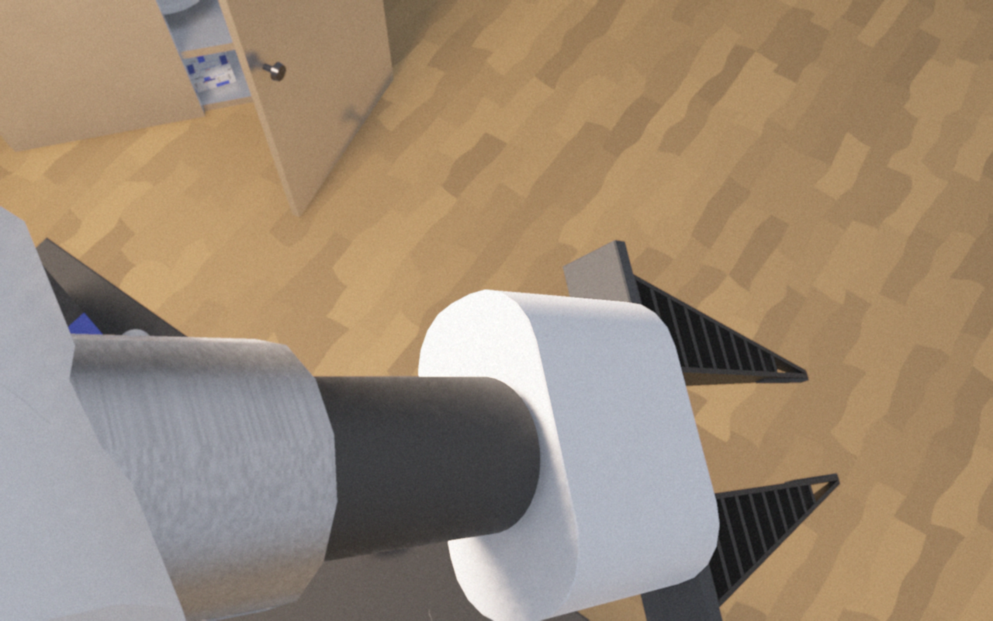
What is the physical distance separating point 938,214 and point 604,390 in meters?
1.61

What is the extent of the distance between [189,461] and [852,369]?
151.5cm

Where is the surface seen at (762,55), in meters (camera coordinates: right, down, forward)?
(0.512, -0.491, 1.831)

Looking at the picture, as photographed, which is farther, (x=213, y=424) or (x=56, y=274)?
(x=56, y=274)

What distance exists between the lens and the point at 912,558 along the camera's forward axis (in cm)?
140.4

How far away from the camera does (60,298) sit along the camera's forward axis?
66.0cm

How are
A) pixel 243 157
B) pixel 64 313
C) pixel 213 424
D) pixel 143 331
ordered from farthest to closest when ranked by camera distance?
1. pixel 243 157
2. pixel 143 331
3. pixel 64 313
4. pixel 213 424

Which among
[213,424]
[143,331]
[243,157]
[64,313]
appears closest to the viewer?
[213,424]

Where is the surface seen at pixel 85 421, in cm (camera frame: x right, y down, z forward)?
(-6.6, 1.8, 15.3)

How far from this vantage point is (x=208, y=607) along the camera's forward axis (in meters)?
0.17

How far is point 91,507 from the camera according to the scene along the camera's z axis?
138 millimetres

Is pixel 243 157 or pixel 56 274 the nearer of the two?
pixel 56 274

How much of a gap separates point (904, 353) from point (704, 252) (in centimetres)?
36.3

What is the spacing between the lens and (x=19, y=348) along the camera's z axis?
0.15m

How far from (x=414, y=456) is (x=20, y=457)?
0.09 m

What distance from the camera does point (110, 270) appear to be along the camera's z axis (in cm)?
161.3

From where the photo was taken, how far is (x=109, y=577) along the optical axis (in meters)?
0.13

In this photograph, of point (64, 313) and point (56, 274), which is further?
point (56, 274)

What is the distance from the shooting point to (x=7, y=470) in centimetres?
13.2

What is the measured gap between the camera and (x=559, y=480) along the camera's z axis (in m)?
0.23

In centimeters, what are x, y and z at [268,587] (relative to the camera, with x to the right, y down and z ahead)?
(-4.3, 5.2, 18.0)

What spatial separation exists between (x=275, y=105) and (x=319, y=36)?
13.5 cm

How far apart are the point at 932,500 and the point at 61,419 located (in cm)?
151.3
